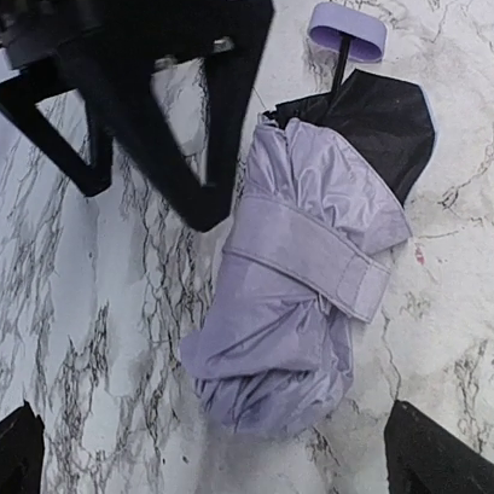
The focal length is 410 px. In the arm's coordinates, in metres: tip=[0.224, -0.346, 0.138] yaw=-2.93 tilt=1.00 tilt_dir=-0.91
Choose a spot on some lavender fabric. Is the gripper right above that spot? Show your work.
Lavender fabric: at (267, 359)
Spot straight below the gripper: (353, 407)
Error right in the picture ≈ -0.013 m
Error up in the picture ≈ 0.024 m
Picture right, in the arm's axes = (cos(yaw), sin(yaw)) = (cos(-2.93), sin(-2.93)) = (-0.978, -0.210)
Picture up, in the arm's axes = (-sin(yaw), cos(yaw)) = (0.210, -0.978)
Move = error right × picture right + error up × picture up = -0.013 × (-0.978, -0.210) + 0.024 × (0.210, -0.978) = (0.018, -0.021) m
Target = tip + move = (0.224, -0.346) + (0.018, -0.021) = (0.242, -0.367) m
Distance to move = √(0.018² + (-0.021)²) = 0.028 m
Lined up (within 0.02 m)? 0.028 ≥ 0.02, so no
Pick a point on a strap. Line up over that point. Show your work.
Strap: at (272, 234)
Spot straight below the gripper: (353, 407)
Error right in the picture ≈ -0.009 m
Error up in the picture ≈ 0.078 m
Picture right, in the arm's axes = (cos(yaw), sin(yaw)) = (cos(-2.93), sin(-2.93)) = (-0.978, -0.210)
Picture up, in the arm's axes = (-sin(yaw), cos(yaw)) = (0.210, -0.978)
Move = error right × picture right + error up × picture up = -0.009 × (-0.978, -0.210) + 0.078 × (0.210, -0.978) = (0.025, -0.074) m
Target = tip + move = (0.224, -0.346) + (0.025, -0.074) = (0.249, -0.420) m
Distance to move = √(0.025² + (-0.074)²) = 0.078 m
Lined up before the move (within 0.02 m)? 0.078 ≥ 0.02, so no
